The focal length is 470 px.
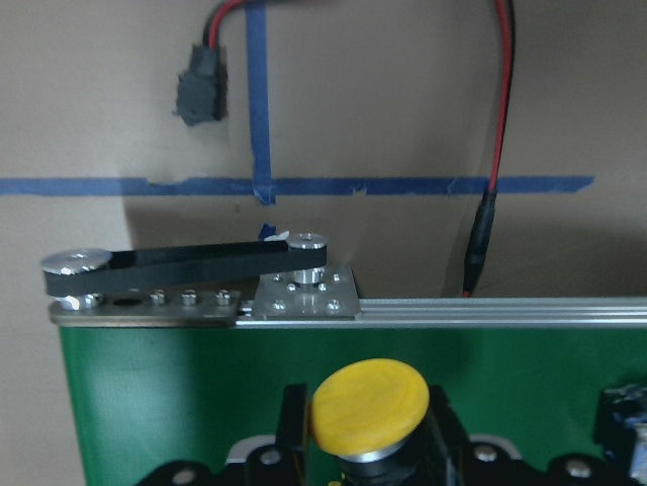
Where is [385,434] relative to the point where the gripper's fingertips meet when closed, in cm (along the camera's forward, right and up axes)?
(-3.1, 0.4, 0.5)

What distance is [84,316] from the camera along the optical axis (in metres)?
0.200

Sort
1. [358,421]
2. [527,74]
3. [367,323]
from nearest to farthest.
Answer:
[358,421]
[367,323]
[527,74]

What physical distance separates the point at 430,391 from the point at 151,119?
192 mm

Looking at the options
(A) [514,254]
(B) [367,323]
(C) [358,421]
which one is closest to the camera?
(C) [358,421]

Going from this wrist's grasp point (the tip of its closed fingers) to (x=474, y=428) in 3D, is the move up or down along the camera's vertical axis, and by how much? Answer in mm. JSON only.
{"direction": "down", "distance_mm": 31}

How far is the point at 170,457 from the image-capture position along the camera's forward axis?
0.222m

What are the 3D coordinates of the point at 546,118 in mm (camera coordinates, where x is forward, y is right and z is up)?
(254, 119, 68)

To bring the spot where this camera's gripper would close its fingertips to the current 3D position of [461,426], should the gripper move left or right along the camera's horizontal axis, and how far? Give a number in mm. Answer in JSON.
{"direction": "right", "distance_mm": 25}

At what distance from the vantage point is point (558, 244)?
276mm

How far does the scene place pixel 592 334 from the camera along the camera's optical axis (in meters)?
0.214

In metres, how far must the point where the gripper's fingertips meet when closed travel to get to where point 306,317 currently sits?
0.059

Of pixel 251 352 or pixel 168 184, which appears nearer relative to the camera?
pixel 251 352

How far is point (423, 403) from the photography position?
137mm

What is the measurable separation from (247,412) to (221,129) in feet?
0.469

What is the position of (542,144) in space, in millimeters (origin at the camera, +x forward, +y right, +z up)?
(258, 119, 55)

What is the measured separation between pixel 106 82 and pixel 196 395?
161 mm

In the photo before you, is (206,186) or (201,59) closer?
(201,59)

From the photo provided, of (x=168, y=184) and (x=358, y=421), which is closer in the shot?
(x=358, y=421)

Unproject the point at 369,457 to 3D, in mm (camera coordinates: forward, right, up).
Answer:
(131, 12, -59)

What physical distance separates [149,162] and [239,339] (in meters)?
0.112

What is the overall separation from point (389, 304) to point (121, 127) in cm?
16.5

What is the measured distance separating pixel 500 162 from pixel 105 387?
229 millimetres

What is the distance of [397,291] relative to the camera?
0.919 feet

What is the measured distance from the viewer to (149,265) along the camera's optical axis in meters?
0.205

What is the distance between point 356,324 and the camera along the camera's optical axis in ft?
0.678

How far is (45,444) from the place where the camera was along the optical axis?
1.001 feet
